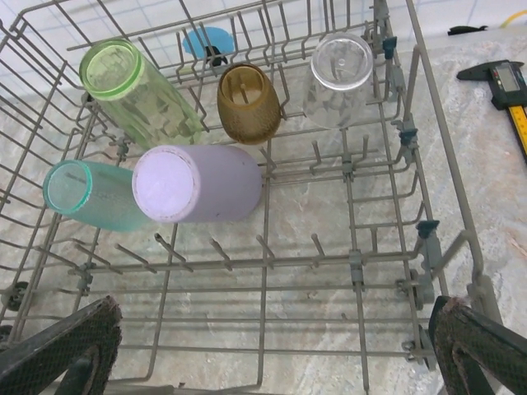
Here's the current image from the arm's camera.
Question: Which way would a fan aimed from the caliper at 499,78 at the teal cup at 90,197 push the air, right or left as seen by the camera?
a: right
b: left
Answer: b: left

Question: In top-left-origin pixel coordinates, is the y of the teal cup at 90,197 minus the y of the caliper at 499,78 positive or negative?
a: positive
b: negative
Answer: a: positive

Question: Turned upside down by a half turn, would the image show the tall pale green cup at 137,85 in its left half?
a: yes
b: no
Answer: b: no

Question: Tap the caliper at 499,78 on its left side, camera view. Does the caliper at 499,78 end up closer or farther, relative to the amber-brown cup at 247,103?
a: farther
b: closer
Answer: a: farther

Question: To get the teal cup at 90,197 out of the picture by the longest sideways route, do I slide it right or left?
a: right
b: left
Answer: a: right

